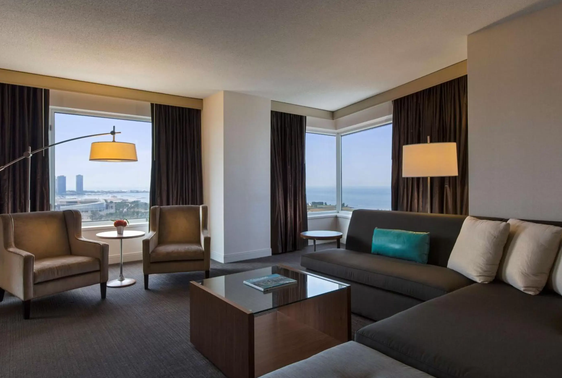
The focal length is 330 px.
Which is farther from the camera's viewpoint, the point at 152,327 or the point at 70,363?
the point at 152,327

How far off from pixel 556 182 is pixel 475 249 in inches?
36.3

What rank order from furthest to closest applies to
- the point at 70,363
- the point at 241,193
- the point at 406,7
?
the point at 241,193 → the point at 406,7 → the point at 70,363

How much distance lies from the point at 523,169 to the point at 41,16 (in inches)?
164

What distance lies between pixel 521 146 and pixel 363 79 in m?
2.20

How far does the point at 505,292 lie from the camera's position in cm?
206

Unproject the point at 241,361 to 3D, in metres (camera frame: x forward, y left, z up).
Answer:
(1.85, 0.22, -0.95)

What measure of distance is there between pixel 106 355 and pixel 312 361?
5.35ft

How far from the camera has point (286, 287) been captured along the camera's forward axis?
7.86ft

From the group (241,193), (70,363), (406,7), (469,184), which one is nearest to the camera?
(70,363)

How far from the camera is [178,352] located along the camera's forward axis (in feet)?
7.57

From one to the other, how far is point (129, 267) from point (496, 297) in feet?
14.2

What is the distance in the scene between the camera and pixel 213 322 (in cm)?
212

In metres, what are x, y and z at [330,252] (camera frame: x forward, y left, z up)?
(3.44, -0.51, -0.65)

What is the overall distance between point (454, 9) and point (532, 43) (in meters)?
0.71

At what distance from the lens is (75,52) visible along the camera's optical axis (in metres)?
3.50

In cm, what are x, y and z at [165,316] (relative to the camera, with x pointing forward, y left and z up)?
(295, 102, -112)

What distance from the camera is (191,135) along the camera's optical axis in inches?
212

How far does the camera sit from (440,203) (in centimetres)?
418

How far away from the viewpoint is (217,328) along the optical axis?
2087mm

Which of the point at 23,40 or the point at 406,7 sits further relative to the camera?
the point at 23,40

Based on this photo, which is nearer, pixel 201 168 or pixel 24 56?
pixel 24 56

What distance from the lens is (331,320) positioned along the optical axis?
232 cm
